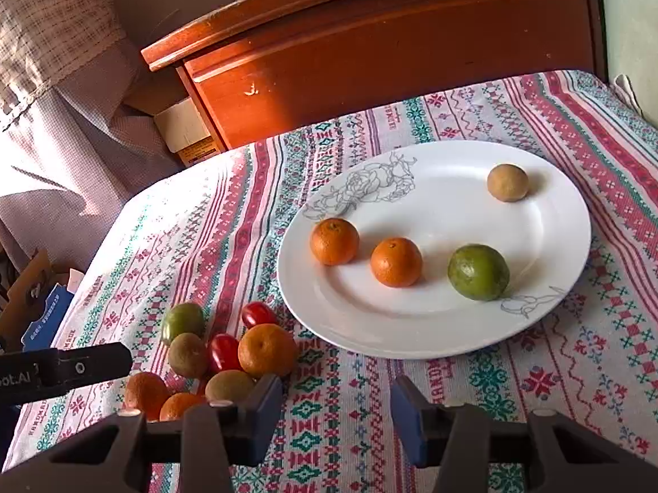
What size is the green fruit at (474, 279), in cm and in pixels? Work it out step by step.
Actual size ≈ 2.8 cm
Endpoints: (466, 297), (491, 247)
Size in the image = √((491 - 466)² + (297 - 247)²) = 56 px
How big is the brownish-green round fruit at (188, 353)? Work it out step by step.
Actual size ≈ 2.8 cm
Endpoints: (188, 332), (188, 377)
Size in the image = 377 - 332 = 45 px
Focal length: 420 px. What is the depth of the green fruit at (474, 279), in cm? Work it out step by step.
Distance = focal length · actual size / size in the image = 420 · 2.8 / 56 = 21.0 cm
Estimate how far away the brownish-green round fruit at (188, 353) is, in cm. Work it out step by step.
Distance = focal length · actual size / size in the image = 420 · 2.8 / 45 = 26.1 cm
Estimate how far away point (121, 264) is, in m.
0.395
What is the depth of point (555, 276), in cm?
20.1
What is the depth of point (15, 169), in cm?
50.4
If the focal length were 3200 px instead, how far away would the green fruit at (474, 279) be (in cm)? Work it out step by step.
Distance = focal length · actual size / size in the image = 3200 · 2.8 / 56 = 160.0 cm
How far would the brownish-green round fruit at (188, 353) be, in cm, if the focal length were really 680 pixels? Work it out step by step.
Distance = focal length · actual size / size in the image = 680 · 2.8 / 45 = 42.3 cm
